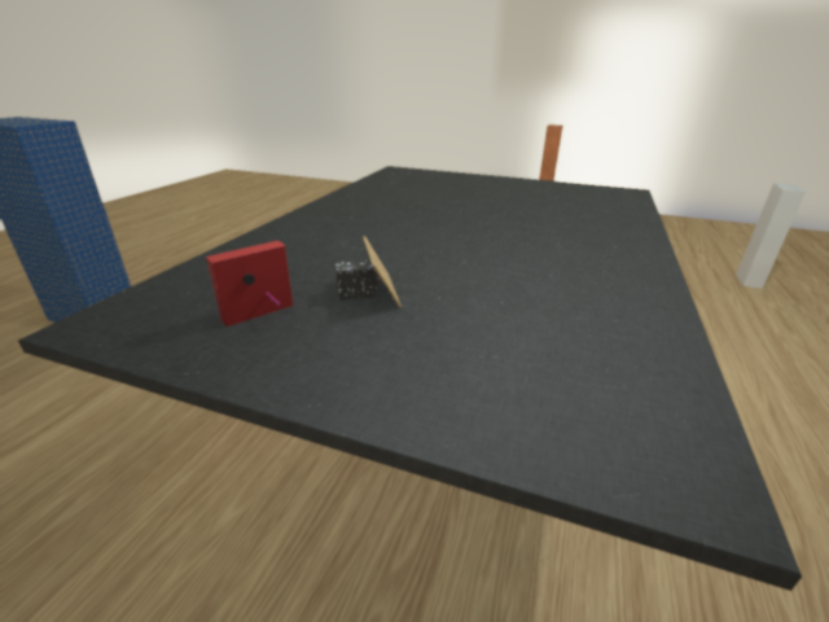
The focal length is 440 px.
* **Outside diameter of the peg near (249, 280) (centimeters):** 2.1
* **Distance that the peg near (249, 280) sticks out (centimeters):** 0.6
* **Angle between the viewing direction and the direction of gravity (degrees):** 61
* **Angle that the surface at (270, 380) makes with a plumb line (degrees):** 90
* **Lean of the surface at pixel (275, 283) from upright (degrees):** 0
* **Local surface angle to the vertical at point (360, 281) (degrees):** 0
